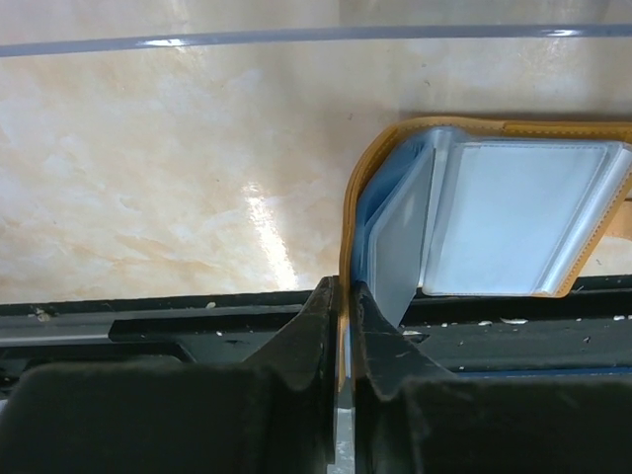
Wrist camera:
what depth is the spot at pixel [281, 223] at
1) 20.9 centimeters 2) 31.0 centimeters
1
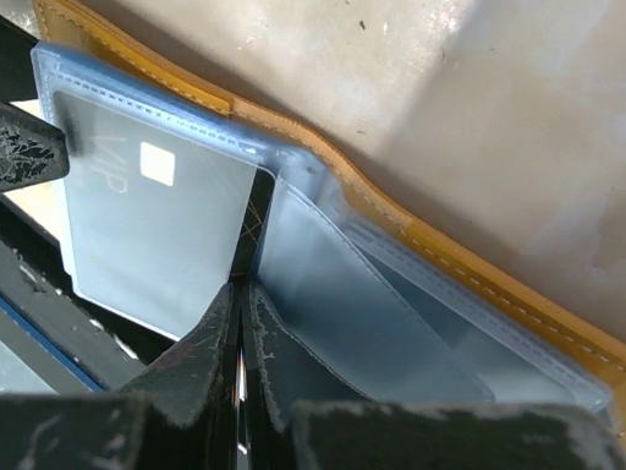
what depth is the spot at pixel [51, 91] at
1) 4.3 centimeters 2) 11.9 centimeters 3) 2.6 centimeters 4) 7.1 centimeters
2
